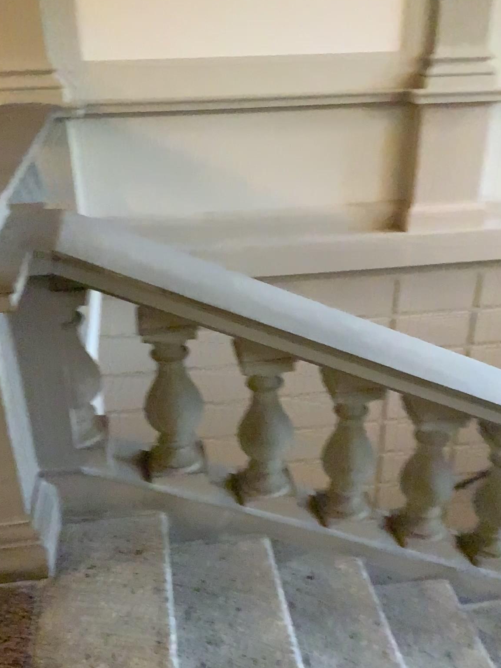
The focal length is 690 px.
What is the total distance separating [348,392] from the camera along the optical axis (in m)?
2.21

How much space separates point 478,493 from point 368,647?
0.73m

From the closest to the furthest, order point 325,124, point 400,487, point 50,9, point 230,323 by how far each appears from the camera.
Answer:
1. point 230,323
2. point 400,487
3. point 50,9
4. point 325,124

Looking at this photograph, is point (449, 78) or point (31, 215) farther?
point (449, 78)

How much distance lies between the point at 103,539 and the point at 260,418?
1.96ft

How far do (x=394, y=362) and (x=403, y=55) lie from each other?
294 centimetres

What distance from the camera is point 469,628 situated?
2396 millimetres

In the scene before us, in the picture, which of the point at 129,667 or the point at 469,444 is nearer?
the point at 129,667

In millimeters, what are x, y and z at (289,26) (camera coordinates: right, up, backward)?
(234, 1848, -4180)

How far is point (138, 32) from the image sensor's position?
4.06m

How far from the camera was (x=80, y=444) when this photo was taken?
2.06 metres

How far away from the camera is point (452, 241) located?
15.4ft

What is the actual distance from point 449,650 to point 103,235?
1711 mm

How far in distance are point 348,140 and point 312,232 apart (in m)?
0.63

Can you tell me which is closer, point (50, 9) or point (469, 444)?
point (469, 444)

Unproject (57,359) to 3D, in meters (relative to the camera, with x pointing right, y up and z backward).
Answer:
(-0.55, -0.07, -1.97)

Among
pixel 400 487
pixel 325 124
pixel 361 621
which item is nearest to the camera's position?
pixel 361 621

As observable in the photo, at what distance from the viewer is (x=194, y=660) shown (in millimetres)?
1871

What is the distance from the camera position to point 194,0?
402cm

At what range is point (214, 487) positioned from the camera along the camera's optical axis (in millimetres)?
2244

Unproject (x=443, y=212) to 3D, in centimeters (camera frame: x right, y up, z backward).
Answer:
(131, 82, -472)

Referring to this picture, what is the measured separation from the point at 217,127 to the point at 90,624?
3.31 meters

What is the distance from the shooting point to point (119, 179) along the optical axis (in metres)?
4.40
